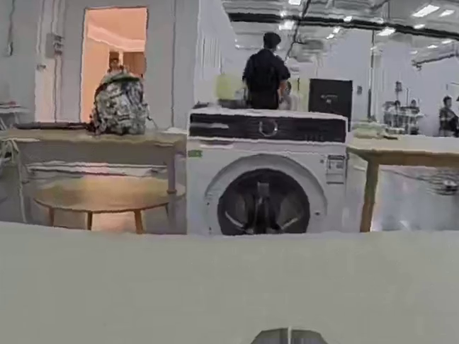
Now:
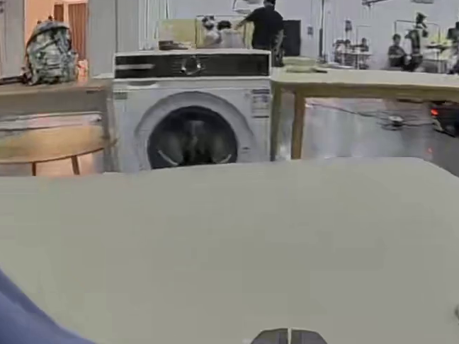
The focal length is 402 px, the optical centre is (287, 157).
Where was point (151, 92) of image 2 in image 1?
[225, 152]
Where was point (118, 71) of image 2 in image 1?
[192, 128]
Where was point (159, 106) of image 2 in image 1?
[232, 167]
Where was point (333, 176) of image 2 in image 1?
[421, 250]
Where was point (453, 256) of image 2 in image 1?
out of view
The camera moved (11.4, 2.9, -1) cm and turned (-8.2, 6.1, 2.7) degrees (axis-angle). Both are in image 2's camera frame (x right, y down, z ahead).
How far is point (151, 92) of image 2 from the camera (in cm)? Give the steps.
Match in image 1: (225, 152)
Lens distortion: too large to triangulate
Estimated depth ≈ 140.2 cm
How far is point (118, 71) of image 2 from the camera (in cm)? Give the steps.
Match in image 1: (192, 128)
Lens distortion: too large to triangulate
Estimated depth ≈ 136.8 cm
